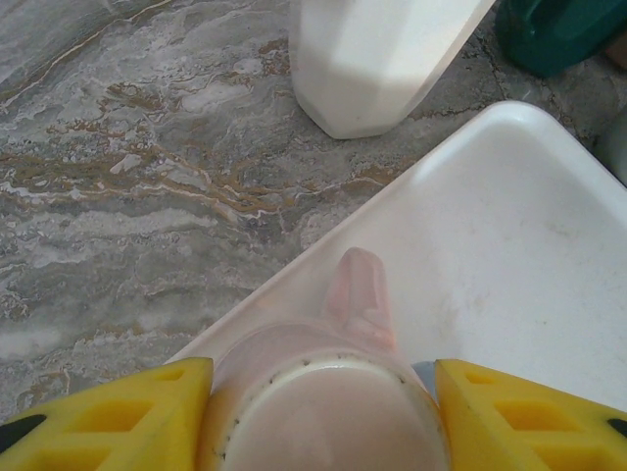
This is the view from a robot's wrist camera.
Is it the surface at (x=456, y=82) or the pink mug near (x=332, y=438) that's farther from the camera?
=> I think the surface at (x=456, y=82).
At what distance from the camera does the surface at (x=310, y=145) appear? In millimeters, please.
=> Around 224 millimeters.
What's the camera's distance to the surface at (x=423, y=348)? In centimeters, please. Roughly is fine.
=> 19 centimeters, roughly.
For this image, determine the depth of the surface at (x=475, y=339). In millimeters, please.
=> I'd estimate 201 millimeters.
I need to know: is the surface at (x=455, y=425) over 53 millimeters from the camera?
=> Yes
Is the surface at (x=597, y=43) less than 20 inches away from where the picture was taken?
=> Yes
